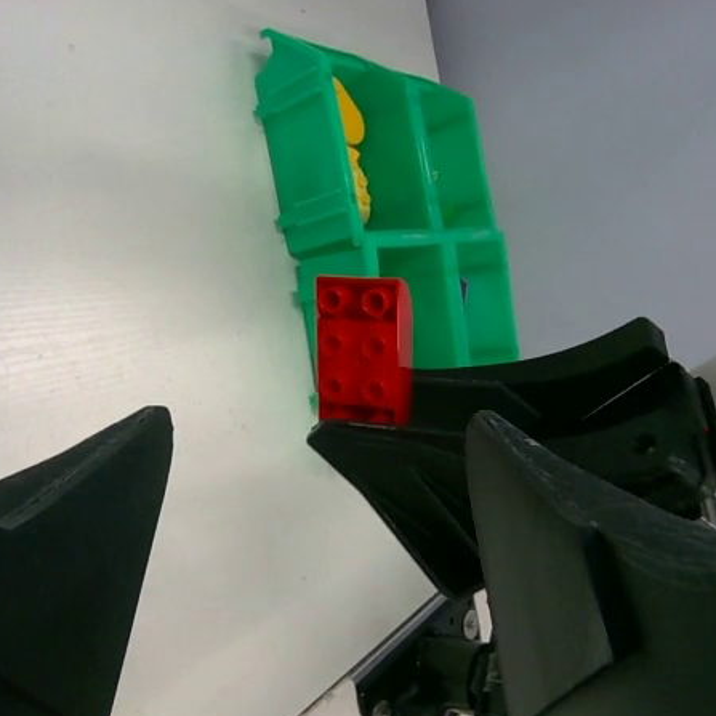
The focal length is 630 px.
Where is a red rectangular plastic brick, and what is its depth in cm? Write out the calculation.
Position in the image: (364, 321)
Endpoints: (365, 277), (365, 420)
Size in pixels = 420 - 277 = 143 px
True size ~ 5.0 cm
Depth = focal length * true size / size in pixels = 630 * 5.0 / 143 = 22.0 cm
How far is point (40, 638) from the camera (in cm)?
8.6
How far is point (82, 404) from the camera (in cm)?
36.0
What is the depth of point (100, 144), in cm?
38.6
